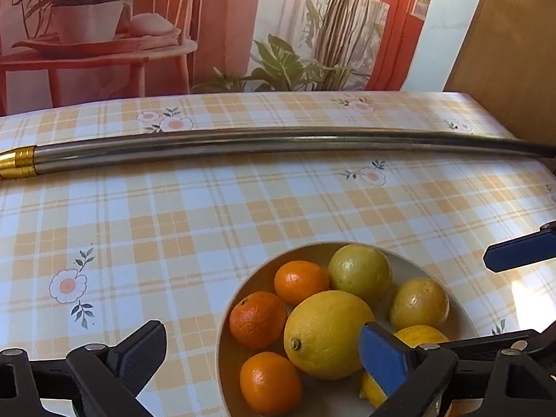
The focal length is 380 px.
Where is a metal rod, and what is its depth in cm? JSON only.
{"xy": [100, 152], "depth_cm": 33.6}
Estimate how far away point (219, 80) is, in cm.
76.3
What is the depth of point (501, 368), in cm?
7.8
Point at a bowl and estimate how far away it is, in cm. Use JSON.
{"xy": [333, 405], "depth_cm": 22.8}
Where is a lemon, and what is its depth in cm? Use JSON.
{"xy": [322, 330], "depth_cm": 20.8}
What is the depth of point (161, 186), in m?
0.346
